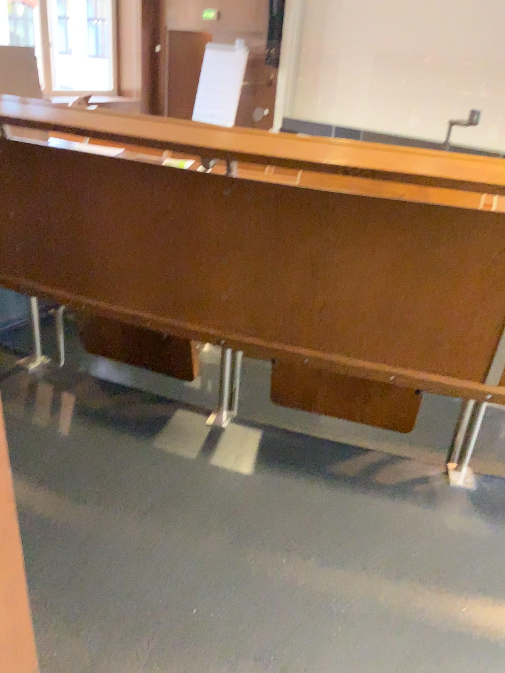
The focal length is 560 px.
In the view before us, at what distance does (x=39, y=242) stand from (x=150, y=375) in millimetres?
718

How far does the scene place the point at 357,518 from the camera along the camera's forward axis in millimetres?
1318

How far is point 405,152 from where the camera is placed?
3.42ft

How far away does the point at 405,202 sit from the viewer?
115cm

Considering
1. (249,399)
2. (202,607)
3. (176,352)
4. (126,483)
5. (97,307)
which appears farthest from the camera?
(249,399)

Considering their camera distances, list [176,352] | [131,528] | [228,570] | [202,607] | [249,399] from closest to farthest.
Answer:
[202,607], [228,570], [131,528], [176,352], [249,399]

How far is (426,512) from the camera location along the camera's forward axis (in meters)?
1.35

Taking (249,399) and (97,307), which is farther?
(249,399)

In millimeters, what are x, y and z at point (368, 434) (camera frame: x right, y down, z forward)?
(386, 346, 1855)

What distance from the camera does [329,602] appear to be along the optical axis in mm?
1070

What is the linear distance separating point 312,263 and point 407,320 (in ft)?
0.83

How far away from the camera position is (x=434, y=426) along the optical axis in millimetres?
2086

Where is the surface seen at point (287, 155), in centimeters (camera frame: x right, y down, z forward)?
(7, -33, 106)

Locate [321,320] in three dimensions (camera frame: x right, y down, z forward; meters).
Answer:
(0.17, -0.02, 1.34)

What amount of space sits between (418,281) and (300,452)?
0.59 meters

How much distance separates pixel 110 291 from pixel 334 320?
605 mm

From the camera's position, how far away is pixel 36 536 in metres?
1.16

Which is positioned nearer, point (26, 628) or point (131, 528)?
point (26, 628)

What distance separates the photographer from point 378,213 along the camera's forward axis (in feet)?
3.88

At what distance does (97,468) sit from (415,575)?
778 millimetres

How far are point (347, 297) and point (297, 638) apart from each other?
0.70 metres

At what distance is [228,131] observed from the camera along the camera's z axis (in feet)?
3.73

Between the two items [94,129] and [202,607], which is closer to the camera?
[202,607]
